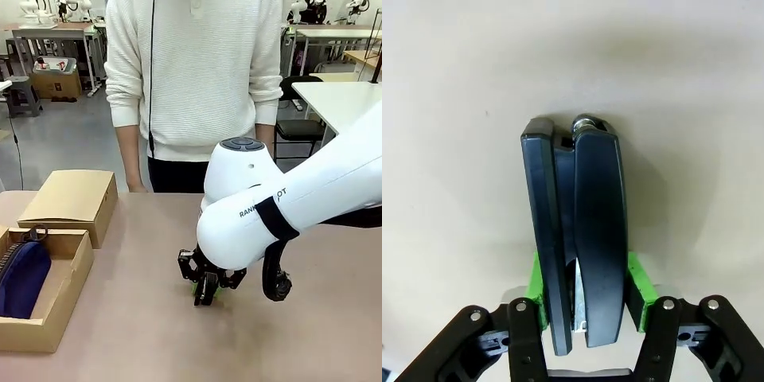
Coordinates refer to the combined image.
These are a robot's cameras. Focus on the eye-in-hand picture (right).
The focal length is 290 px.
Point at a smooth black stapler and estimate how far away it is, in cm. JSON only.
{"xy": [587, 200], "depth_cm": 10.3}
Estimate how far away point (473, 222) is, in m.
0.15
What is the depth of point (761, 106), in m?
0.10
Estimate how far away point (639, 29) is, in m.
0.10
